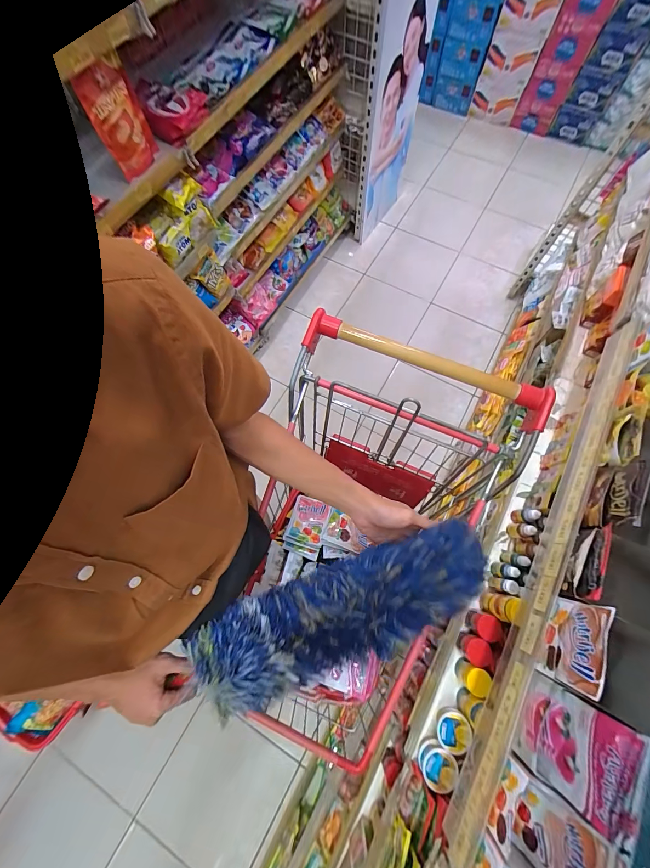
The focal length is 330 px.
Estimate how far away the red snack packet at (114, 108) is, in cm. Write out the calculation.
Opposite edges: (91, 65), (144, 172)
Physical size ≈ 27.5 cm
Size in the image = √((144 − 91)² + (172 − 65)²) = 119 px
Distance from the camera = focal length × physical size ÷ size in the image = 330 × 27.5 ÷ 119 = 76.3 cm
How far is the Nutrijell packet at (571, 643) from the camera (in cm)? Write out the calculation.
Opposite edges: (607, 606), (589, 700)
Physical size ≈ 11.7 cm
Size in the image = √((607 − 589)² + (700 − 606)²) = 96 px
Distance from the camera = focal length × physical size ÷ size in the image = 330 × 11.7 ÷ 96 = 40.2 cm
